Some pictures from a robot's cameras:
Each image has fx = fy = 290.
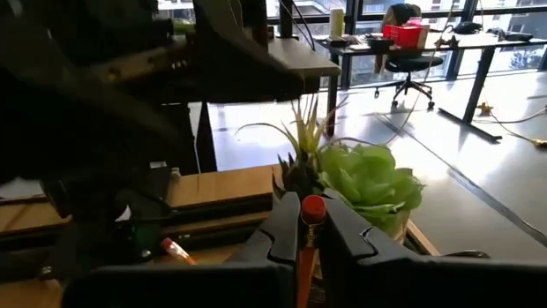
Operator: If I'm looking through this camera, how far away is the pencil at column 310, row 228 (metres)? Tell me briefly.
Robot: Around 0.09 m.
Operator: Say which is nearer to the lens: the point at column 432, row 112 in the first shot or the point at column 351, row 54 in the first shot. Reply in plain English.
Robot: The point at column 351, row 54 in the first shot, by the look of it.
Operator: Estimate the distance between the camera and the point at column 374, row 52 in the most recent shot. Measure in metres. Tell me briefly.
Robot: Around 1.87 m.
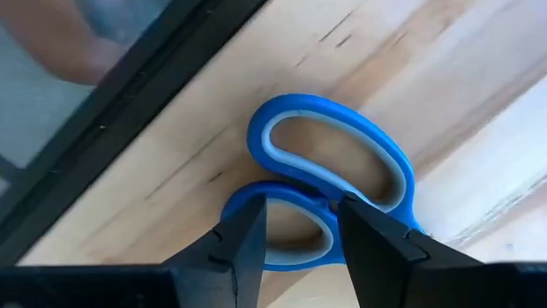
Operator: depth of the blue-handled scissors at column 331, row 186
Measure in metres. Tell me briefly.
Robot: Estimated at 0.11 m.
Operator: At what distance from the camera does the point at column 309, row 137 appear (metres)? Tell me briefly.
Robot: 0.11 m from the camera.
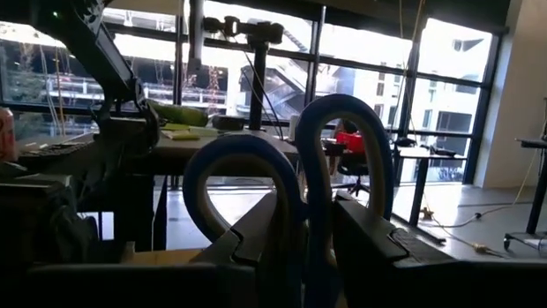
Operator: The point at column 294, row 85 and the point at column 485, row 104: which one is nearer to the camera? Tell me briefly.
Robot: Should be the point at column 294, row 85.
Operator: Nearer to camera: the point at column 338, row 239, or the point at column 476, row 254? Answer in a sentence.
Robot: The point at column 338, row 239 is nearer the lens.
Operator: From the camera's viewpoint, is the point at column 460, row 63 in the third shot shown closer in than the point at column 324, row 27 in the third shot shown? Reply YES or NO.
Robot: NO
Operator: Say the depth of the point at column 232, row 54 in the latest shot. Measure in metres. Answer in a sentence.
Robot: I'd say 3.15 m.
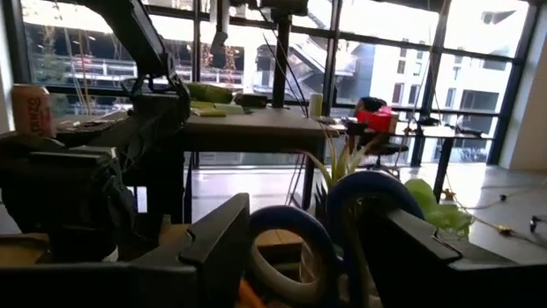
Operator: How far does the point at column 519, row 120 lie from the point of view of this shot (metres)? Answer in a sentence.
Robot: It's 4.02 m away.
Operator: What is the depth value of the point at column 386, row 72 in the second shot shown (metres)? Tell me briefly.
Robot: Roughly 0.11 m.
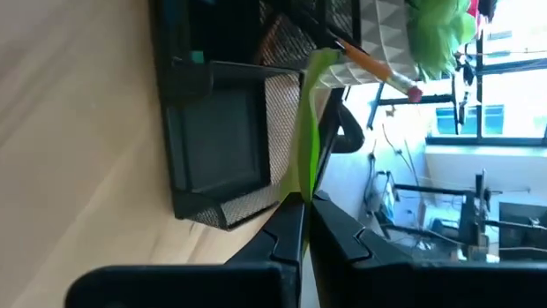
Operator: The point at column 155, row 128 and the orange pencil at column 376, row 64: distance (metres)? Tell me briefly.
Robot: Best guess: 0.15 m.
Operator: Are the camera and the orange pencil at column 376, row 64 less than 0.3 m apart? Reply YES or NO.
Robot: YES
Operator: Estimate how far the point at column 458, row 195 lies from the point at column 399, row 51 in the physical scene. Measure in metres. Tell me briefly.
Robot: approx 3.12 m
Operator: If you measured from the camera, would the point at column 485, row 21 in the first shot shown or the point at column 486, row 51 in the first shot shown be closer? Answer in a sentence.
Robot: It's the point at column 486, row 51 in the first shot shown.
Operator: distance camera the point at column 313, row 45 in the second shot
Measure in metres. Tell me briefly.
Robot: 0.10 m from the camera.
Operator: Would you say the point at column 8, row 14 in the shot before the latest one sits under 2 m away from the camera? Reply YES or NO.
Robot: NO
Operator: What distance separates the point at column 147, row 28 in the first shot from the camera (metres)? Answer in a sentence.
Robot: I'd say 0.15 m.
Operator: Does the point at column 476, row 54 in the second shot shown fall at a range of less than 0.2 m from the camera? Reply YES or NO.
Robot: YES
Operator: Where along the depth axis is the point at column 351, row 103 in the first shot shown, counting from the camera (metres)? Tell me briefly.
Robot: Maybe 3.24 m.
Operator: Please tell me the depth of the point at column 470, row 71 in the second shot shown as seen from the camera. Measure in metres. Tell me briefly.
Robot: Estimated at 0.11 m.
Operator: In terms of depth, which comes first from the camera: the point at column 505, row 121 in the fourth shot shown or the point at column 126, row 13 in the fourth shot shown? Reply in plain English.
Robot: The point at column 126, row 13 in the fourth shot shown, by the look of it.
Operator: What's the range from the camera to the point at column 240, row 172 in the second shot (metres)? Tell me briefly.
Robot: About 0.11 m.
